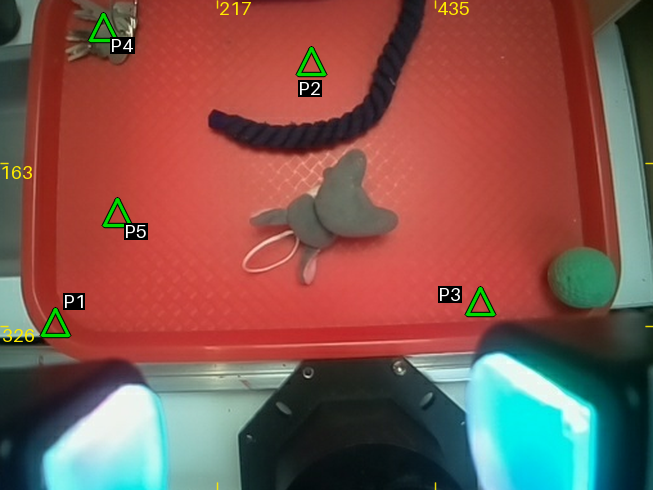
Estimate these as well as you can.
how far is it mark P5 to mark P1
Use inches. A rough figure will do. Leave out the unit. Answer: 3
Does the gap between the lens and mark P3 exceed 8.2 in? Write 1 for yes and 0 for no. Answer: 1
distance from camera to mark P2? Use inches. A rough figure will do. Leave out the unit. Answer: 12
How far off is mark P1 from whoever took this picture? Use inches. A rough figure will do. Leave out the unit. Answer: 11
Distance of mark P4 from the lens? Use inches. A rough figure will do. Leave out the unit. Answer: 11
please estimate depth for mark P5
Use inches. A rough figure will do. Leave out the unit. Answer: 11
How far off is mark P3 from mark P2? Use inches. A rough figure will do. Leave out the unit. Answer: 8
